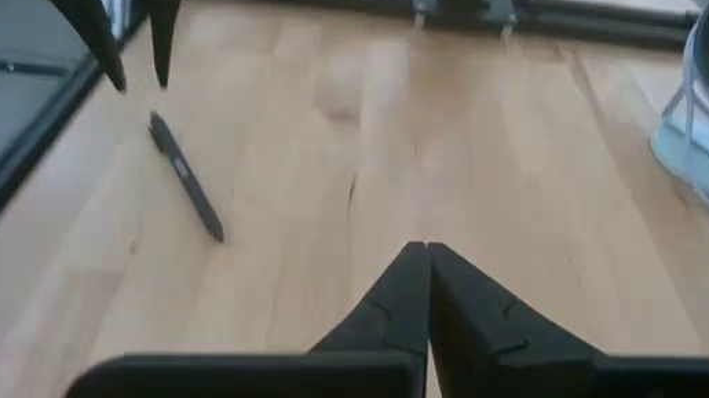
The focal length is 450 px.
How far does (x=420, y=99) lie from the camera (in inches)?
16.86

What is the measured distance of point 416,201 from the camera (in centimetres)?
34.2

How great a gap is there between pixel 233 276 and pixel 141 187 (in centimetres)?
10.6

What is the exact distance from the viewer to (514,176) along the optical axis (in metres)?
0.368

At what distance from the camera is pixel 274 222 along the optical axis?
0.321 metres

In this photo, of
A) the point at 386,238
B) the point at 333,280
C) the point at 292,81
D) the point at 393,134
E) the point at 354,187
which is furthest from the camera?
the point at 292,81

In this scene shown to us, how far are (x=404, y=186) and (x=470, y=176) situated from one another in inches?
2.30

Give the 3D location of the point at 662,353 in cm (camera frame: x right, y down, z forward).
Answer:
(19.8, 9.9, 27.1)

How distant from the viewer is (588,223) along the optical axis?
1.112 ft

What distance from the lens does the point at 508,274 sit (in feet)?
0.996

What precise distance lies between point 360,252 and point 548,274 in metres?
0.134

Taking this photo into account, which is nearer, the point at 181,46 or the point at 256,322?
the point at 256,322

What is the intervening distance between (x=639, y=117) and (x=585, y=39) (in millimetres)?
151

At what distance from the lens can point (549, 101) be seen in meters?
0.445

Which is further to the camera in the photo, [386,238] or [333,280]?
[386,238]

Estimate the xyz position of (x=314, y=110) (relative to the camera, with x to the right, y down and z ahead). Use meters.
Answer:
(-0.035, -0.080, 0.407)

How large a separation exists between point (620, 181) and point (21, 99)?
1.685 ft

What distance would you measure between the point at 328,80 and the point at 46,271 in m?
0.275

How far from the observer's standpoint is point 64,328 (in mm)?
263

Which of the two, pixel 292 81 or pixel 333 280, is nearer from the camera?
pixel 333 280

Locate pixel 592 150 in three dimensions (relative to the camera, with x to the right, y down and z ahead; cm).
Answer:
(22.2, -4.5, 39.8)

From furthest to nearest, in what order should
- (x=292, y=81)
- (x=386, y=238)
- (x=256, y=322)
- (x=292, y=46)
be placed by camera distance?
(x=292, y=46), (x=292, y=81), (x=386, y=238), (x=256, y=322)

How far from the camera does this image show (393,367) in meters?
0.035
